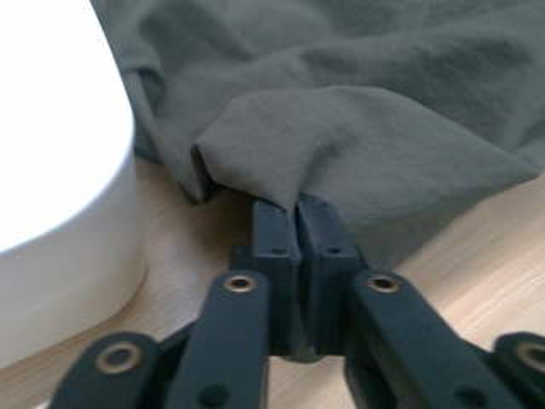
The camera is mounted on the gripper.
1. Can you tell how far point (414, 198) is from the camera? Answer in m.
The camera is 0.119 m from point (414, 198).
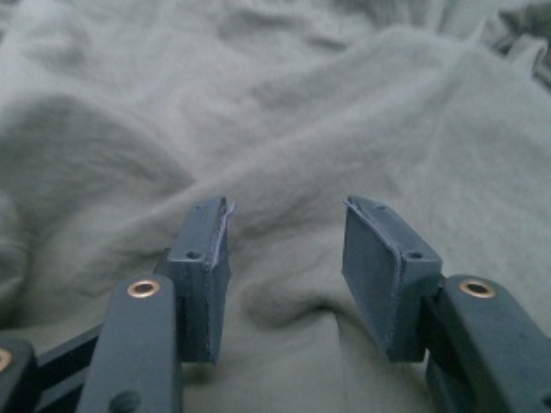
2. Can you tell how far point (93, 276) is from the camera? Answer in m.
The camera is 0.145 m from point (93, 276).
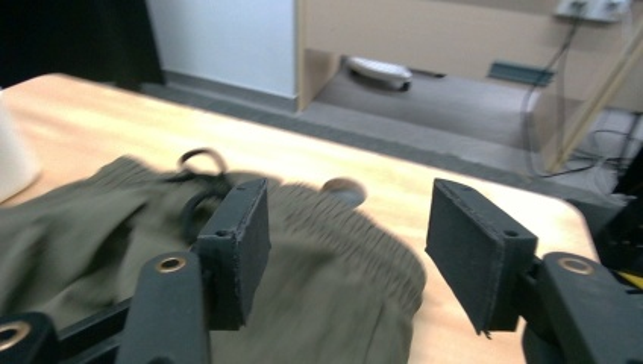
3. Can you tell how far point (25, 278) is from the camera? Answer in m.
The camera is 0.203 m from point (25, 278).
